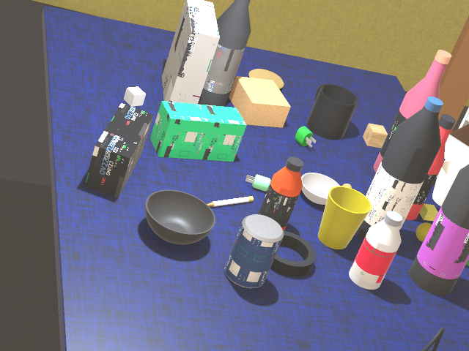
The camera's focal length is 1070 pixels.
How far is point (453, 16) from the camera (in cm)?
465.3
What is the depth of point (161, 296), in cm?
174.6
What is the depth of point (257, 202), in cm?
206.8
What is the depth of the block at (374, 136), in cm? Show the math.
True size ~ 5.0 cm
Endpoints: (371, 145), (379, 125)
Size in the image = sqrt((379 - 371)**2 + (145 - 125)**2) = 22 px
Distance from the camera = focal length * true size / size in the image = 1070 * 5.0 / 22 = 243.2 cm
